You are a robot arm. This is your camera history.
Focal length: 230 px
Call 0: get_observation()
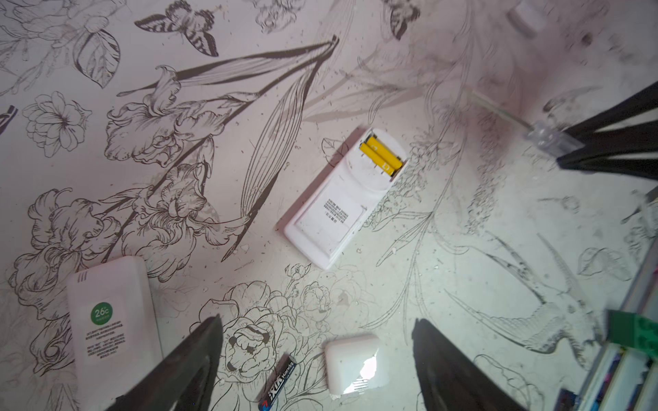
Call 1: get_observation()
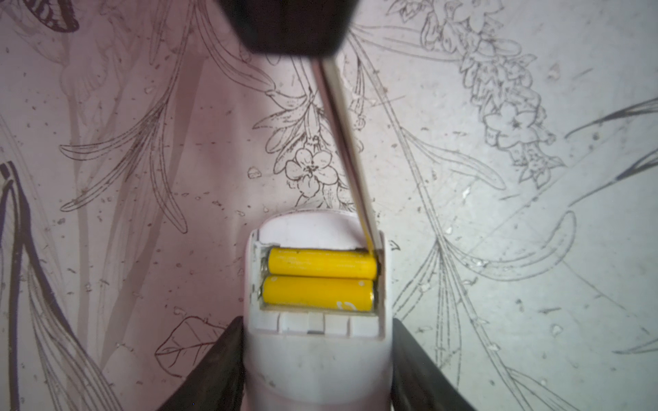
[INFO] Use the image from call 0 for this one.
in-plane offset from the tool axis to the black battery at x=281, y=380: left by 1.1 inches, then down by 4.9 inches
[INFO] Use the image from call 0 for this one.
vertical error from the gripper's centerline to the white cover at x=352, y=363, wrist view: down by 4.7 inches
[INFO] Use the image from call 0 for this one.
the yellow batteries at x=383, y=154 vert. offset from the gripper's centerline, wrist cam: up by 0.8 inches
